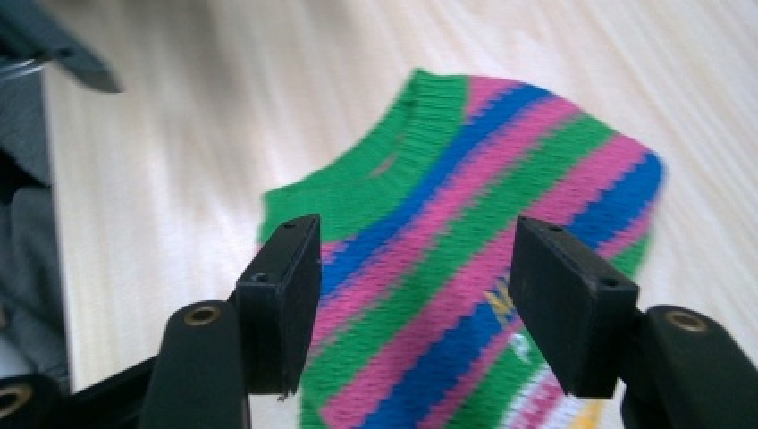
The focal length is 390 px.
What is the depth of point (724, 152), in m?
0.177
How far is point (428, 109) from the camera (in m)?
0.184
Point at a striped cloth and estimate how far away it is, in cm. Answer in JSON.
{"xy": [483, 152], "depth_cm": 17.4}
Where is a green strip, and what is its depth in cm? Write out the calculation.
Location: (567, 147)
Edges: (308, 388), (593, 120)
Size in pixels = √((593 − 308)² + (388 − 120)²) = 391 px
Actual size ≈ 16.8 cm
Distance from the camera = focal length × actual size ÷ size in pixels = 390 × 16.8 ÷ 391 = 16.8 cm
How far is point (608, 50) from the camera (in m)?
0.198
